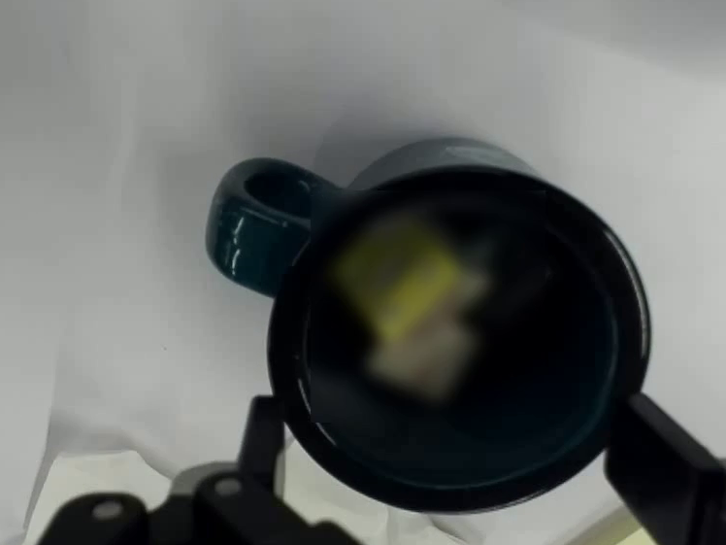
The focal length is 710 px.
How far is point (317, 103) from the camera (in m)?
0.262
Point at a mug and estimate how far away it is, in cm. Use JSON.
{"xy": [464, 458], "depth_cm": 22.1}
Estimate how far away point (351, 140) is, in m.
0.266
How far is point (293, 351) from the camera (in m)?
0.200
